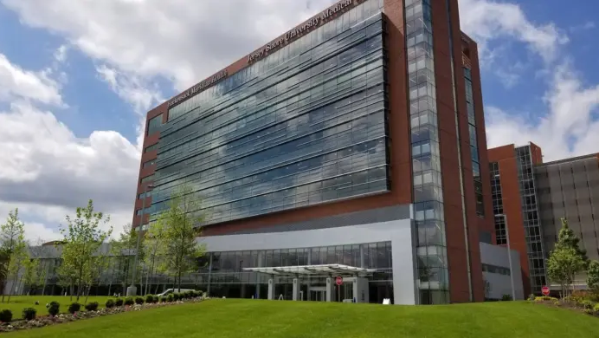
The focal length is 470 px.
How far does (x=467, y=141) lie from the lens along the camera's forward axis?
207 ft

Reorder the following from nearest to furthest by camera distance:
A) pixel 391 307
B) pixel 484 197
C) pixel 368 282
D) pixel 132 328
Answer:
1. pixel 132 328
2. pixel 391 307
3. pixel 368 282
4. pixel 484 197

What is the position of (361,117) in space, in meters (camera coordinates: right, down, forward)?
(8.21, -6.83, 62.08)

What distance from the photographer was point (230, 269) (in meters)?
70.4

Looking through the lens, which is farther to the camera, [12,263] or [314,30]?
[314,30]

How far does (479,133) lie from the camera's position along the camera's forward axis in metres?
73.4

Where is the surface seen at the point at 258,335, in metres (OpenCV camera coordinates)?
(-1.97, 7.99, 22.45)

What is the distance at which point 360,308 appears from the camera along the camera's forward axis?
96.0 feet

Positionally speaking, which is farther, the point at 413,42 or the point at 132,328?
the point at 413,42

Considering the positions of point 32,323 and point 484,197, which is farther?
point 484,197

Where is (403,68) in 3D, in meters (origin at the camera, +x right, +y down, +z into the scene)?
(13.31, -12.75, 59.74)

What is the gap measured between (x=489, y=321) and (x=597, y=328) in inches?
239

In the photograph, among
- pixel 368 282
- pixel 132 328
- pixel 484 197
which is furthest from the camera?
pixel 484 197

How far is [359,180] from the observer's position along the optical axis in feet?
198

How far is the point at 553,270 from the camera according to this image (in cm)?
4983

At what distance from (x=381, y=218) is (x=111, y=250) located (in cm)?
4072

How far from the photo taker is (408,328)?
2354 centimetres

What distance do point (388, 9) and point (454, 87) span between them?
44.8 ft

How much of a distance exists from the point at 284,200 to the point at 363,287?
22.0 metres

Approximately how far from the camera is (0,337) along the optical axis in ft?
72.1

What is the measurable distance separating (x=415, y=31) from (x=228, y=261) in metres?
42.1

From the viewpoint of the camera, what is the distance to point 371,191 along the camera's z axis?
58.0m

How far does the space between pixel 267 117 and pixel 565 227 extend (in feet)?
155
